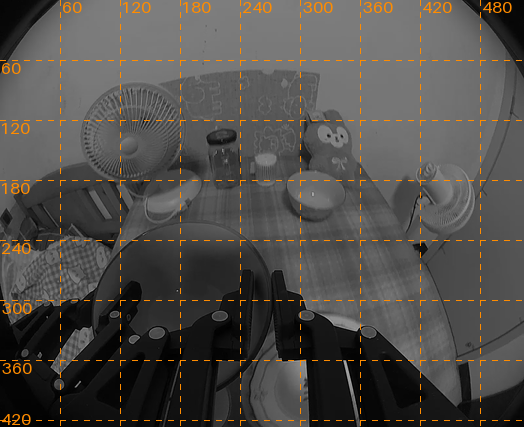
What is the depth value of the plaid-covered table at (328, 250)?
around 38 centimeters
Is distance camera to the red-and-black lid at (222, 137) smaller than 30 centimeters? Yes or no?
no
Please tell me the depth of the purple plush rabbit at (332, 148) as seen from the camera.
around 46 centimeters
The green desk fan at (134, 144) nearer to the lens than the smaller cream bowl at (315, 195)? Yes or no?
yes
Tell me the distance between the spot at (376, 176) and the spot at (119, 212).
around 102 centimeters
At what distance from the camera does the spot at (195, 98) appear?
around 44 centimeters
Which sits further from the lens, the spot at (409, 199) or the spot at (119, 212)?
the spot at (409, 199)
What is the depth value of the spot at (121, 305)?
around 11 centimeters
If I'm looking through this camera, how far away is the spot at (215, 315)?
around 8 centimeters
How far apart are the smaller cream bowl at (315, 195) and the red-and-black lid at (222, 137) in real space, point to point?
around 25 centimeters
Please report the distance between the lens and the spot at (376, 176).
around 67 centimeters
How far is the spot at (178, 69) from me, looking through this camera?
around 37 centimeters
